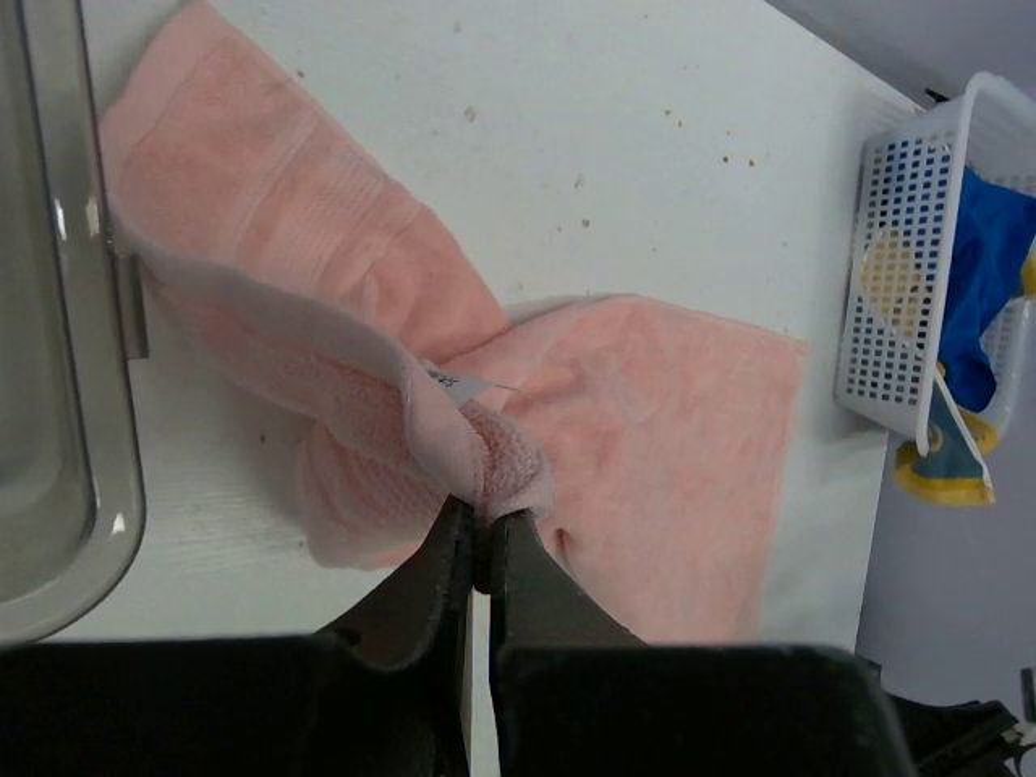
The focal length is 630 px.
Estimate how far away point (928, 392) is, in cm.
57.0
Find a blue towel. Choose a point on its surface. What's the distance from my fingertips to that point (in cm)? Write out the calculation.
Where the fingertips would meet: at (493, 498), depth ≈ 14.8 cm
Blue towel: at (994, 235), depth ≈ 66.9 cm
Ahead = object depth - fingertip depth = 66.9 - 14.8 = 52.1 cm
Right of the fingertips ≈ 50.9 cm
Down from the fingertips ≈ -19.4 cm
Straight-line distance = √(ahead² + right² + down²) = √(52.1² + 50.9² + (-19.4)²) = 75.4 cm
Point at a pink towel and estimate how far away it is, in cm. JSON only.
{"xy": [288, 254], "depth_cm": 31.6}
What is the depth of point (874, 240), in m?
0.63
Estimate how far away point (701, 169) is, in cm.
49.5
